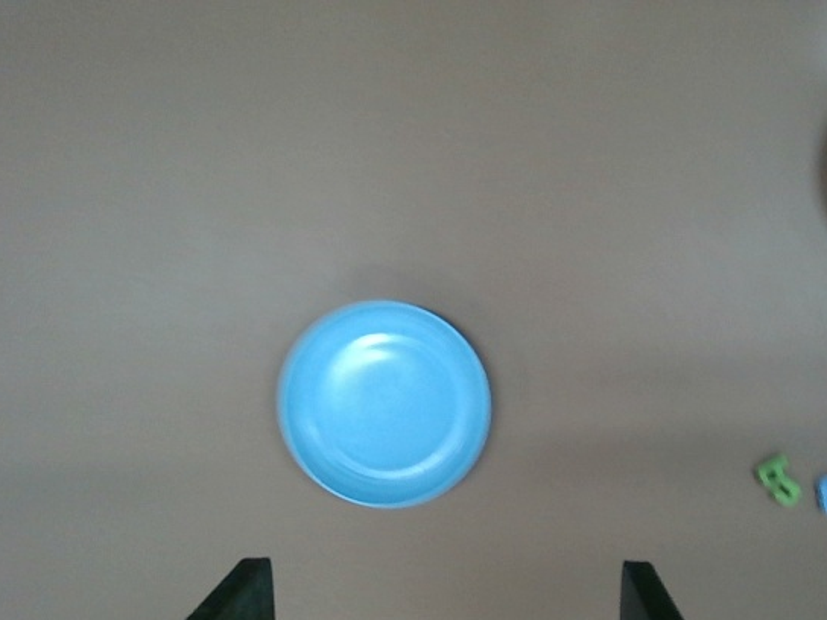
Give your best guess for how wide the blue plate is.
0.204 m.
